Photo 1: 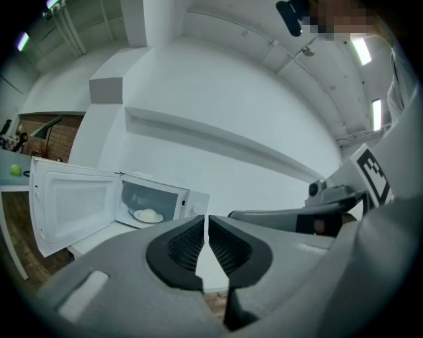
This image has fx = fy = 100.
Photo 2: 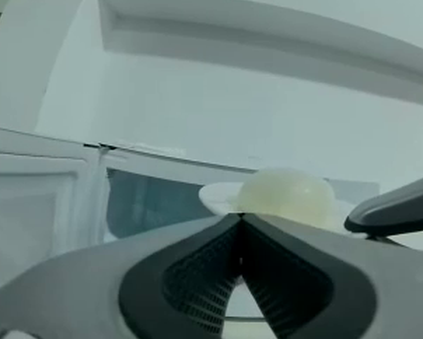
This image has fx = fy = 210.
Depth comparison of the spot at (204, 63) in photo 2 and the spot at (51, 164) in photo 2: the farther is the spot at (204, 63) in photo 2.
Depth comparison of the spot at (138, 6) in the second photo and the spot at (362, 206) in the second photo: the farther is the spot at (138, 6) in the second photo.
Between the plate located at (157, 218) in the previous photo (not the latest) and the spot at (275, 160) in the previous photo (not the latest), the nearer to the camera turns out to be the plate located at (157, 218) in the previous photo (not the latest).
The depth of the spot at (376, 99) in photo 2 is 24 inches.
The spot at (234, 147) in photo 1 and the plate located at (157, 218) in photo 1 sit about 33 inches from each other.
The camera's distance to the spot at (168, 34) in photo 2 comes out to 25 inches.
